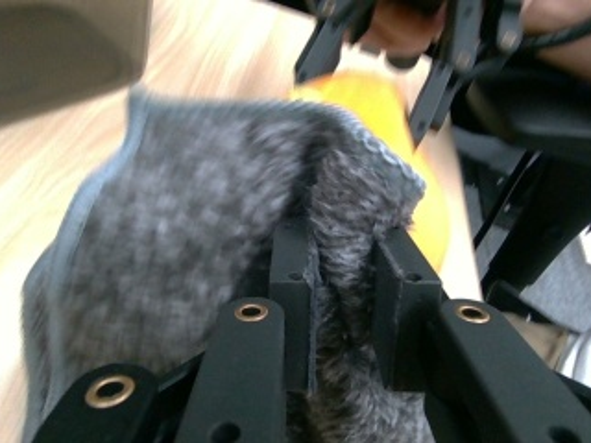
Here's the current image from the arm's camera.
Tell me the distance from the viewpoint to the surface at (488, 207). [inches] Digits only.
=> 53.5
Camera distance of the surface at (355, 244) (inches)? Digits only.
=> 3.7
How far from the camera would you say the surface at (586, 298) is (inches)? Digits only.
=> 47.8
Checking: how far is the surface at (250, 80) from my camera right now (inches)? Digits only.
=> 12.9
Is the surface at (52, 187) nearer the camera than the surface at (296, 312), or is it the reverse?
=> surface at (296, 312)
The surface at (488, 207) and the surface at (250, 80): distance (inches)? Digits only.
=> 49.2
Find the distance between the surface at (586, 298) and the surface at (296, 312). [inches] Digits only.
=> 57.6
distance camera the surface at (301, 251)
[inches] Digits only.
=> 3.4
